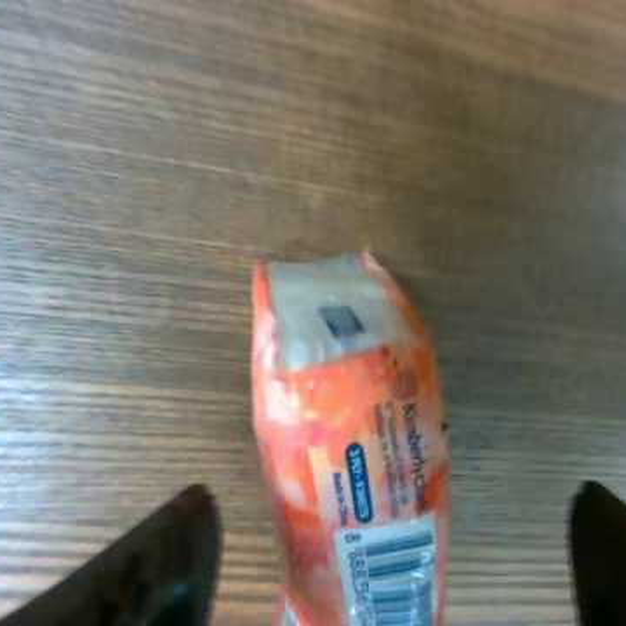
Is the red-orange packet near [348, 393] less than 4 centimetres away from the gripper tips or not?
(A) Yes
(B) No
A
